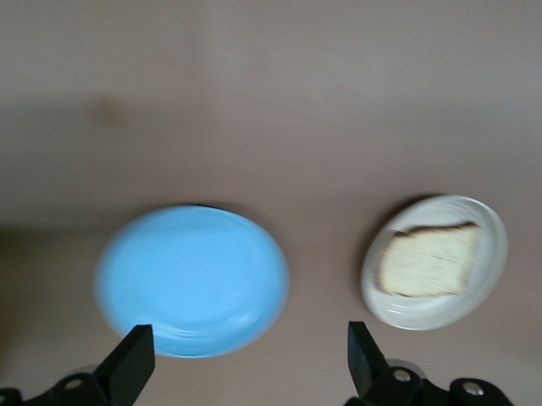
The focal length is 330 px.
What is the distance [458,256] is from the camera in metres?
0.436

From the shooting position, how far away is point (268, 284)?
0.403 meters

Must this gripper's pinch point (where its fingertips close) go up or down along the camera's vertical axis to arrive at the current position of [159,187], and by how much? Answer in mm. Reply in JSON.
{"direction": "up", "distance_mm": 83}

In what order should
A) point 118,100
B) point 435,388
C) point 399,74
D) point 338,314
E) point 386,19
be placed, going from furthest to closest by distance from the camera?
1. point 338,314
2. point 399,74
3. point 386,19
4. point 118,100
5. point 435,388

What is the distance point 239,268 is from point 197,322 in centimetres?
9.1

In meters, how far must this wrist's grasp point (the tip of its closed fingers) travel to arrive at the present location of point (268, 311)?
0.259

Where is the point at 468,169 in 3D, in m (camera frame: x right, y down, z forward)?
(0.248, -0.047, 0.414)

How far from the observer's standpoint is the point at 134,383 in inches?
5.02

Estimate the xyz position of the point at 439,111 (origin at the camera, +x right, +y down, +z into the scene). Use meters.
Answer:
(0.194, -0.112, 0.381)

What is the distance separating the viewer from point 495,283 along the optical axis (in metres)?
0.490

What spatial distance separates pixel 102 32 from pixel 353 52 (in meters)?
0.243

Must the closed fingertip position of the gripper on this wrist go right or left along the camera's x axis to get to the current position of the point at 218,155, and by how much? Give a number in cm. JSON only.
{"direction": "left", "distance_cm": 4.9}

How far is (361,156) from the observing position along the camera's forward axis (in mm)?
382

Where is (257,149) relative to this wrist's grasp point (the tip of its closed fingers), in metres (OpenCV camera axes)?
(-0.008, -0.124, 0.192)

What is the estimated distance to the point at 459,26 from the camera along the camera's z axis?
35.2 centimetres

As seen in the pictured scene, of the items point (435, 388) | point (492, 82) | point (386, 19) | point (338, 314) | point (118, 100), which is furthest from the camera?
point (338, 314)

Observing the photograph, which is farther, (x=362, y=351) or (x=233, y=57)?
(x=233, y=57)

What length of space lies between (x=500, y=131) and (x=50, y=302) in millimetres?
576

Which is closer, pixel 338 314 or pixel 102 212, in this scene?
pixel 102 212

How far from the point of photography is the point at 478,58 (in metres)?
0.368

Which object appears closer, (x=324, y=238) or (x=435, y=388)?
(x=435, y=388)

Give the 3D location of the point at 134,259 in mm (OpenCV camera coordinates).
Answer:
(-153, 58, 359)

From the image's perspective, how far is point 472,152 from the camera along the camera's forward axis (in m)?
0.407

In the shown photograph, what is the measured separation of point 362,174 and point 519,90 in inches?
8.46

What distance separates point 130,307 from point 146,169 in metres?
0.162

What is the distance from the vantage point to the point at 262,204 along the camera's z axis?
378 millimetres

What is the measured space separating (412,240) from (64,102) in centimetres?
41.2
